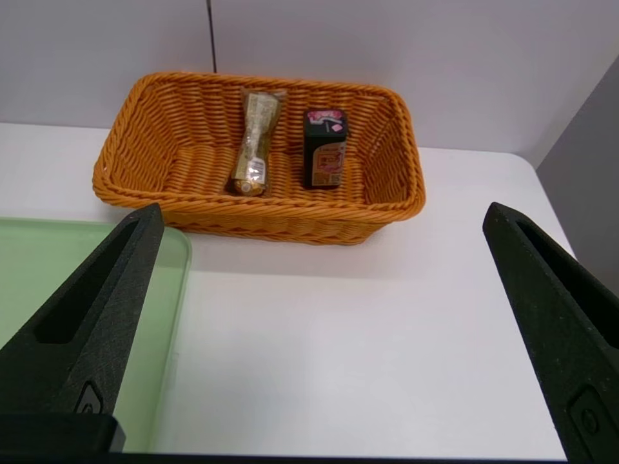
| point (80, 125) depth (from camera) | 20.5 in. |
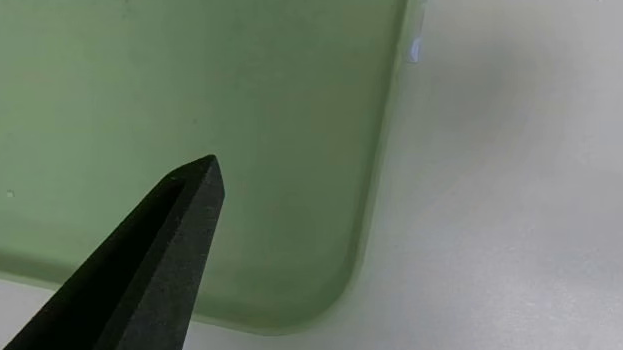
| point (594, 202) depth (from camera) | 9.1 in. |
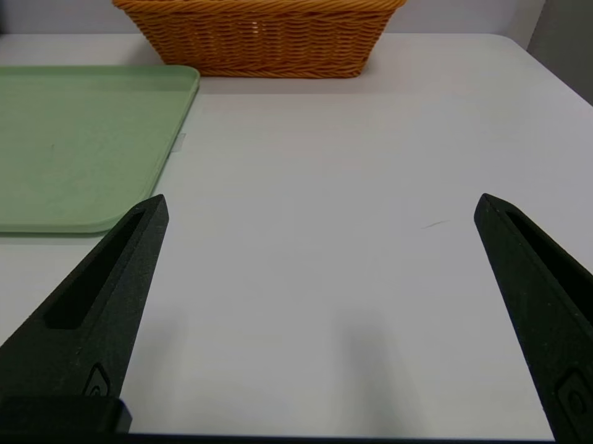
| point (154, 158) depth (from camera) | 12.6 in. |
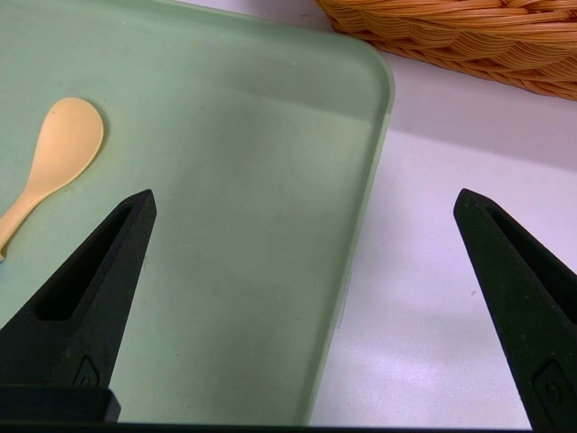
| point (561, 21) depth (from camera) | 5.6 in. |
